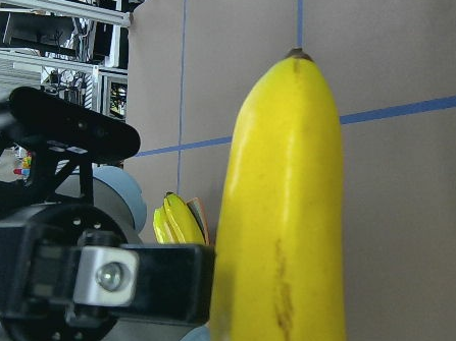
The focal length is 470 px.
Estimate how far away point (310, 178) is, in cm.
15.6
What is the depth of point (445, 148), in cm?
42.1
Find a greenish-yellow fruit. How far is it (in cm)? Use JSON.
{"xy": [277, 306], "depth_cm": 14.1}
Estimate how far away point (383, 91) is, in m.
0.49
